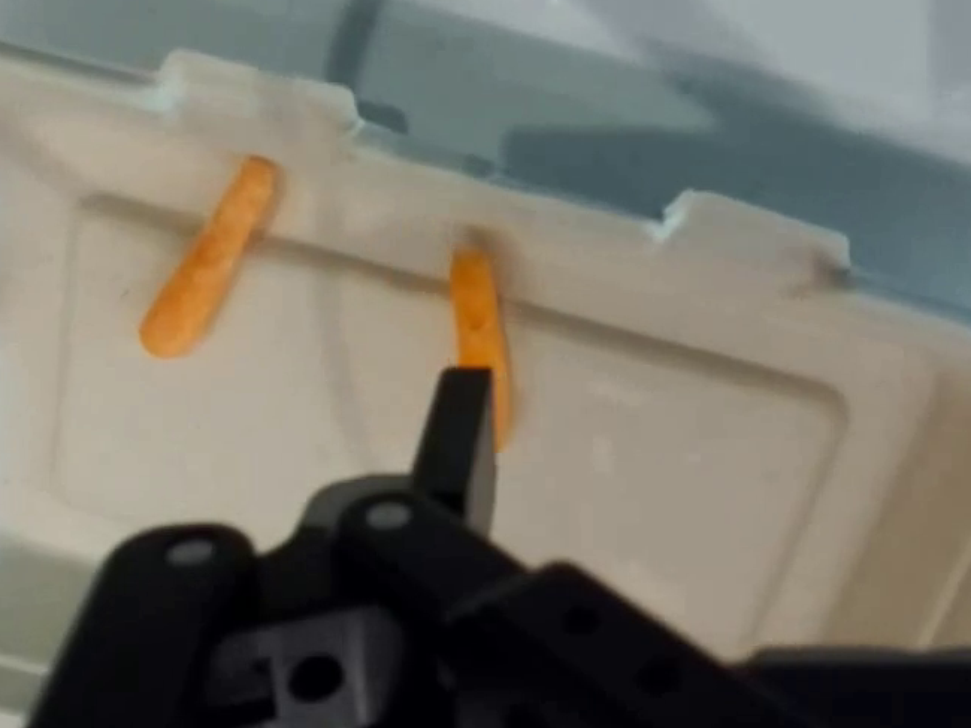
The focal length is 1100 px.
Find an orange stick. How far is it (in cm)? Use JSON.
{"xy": [187, 302], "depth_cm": 21.0}
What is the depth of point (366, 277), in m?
0.217
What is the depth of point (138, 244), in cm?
21.6
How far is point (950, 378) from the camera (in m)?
0.219
